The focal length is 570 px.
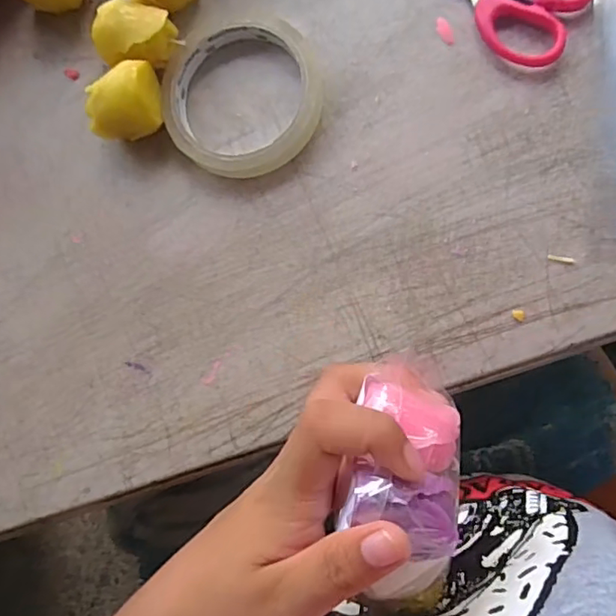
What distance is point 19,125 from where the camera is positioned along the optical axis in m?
0.373

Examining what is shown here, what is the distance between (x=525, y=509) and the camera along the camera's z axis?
27.9 cm

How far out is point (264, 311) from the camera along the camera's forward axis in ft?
1.061

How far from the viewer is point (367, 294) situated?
0.312m

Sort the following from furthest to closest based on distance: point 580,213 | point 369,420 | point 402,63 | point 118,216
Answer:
point 118,216
point 402,63
point 580,213
point 369,420

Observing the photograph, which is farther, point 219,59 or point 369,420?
point 219,59

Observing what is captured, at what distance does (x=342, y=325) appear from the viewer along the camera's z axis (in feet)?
1.027

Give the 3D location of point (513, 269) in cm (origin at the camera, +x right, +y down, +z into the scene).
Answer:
(11.0, -2.0, 29.5)

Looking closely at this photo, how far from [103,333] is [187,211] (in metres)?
0.087

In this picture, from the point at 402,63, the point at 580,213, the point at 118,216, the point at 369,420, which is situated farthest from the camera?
the point at 118,216

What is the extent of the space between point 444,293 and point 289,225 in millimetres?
95

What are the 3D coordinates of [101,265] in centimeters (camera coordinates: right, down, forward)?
(-12.2, -2.5, 35.1)

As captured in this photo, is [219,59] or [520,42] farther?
[219,59]

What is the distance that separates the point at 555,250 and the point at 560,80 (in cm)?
9.2

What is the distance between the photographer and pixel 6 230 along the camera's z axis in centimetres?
36.8

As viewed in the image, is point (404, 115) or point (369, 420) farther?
point (404, 115)

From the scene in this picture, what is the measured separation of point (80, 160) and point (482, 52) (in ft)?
0.799

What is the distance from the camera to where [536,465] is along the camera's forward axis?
1.351 feet

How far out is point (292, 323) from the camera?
320 mm

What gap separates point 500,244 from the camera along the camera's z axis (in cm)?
29.8

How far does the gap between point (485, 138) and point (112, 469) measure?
28.2 cm

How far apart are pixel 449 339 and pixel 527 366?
0.044 metres

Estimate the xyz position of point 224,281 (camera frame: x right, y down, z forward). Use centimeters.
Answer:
(-4.7, -1.5, 33.1)
